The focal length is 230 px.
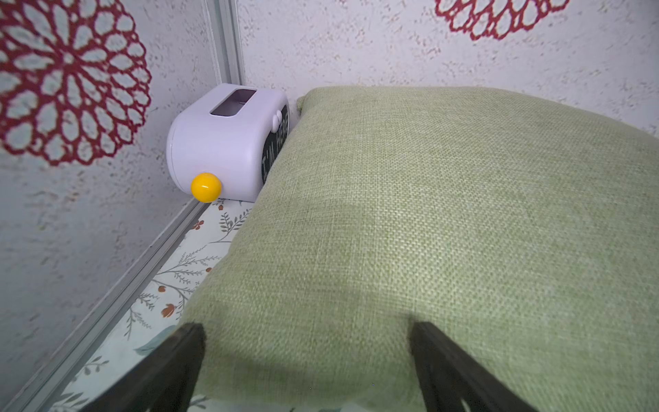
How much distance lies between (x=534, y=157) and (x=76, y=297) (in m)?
0.409

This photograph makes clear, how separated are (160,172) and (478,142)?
13.95 inches

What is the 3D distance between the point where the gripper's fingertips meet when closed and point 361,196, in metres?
0.070

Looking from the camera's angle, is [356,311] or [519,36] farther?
[519,36]

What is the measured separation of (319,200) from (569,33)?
0.413m

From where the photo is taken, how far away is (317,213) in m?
0.131

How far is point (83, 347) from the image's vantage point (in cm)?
19.0

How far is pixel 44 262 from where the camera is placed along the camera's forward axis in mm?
212

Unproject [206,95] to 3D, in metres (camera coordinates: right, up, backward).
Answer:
(-0.144, 0.133, -0.303)

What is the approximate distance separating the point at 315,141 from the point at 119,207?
0.805 feet

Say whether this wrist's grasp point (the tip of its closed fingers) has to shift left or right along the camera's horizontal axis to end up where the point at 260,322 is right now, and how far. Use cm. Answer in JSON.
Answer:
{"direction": "left", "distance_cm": 2.2}

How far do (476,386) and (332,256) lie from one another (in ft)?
0.196

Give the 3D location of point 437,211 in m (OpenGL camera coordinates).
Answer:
(0.062, -0.004, -0.118)

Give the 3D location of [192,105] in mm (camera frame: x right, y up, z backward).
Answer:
(-151, 112, -282)

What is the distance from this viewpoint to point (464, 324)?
0.270ft

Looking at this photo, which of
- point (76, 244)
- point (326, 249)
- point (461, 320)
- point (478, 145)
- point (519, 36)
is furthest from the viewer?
point (519, 36)

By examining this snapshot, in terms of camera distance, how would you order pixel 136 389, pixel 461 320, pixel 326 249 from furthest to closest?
pixel 326 249 > pixel 461 320 > pixel 136 389

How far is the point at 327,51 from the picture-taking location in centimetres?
35.6

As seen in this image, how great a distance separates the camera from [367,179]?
142 millimetres

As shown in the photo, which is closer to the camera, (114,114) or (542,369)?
(542,369)

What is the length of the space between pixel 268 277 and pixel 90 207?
0.255 m

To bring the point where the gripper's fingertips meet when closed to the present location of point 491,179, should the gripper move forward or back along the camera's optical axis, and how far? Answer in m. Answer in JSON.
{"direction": "forward", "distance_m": 0.036}

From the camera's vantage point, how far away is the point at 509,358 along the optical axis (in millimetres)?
77

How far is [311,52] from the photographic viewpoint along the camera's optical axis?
0.362m

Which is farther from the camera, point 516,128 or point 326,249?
point 516,128

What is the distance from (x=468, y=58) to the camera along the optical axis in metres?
0.328

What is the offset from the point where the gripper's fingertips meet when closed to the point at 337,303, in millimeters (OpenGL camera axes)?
(8, 15, 8)
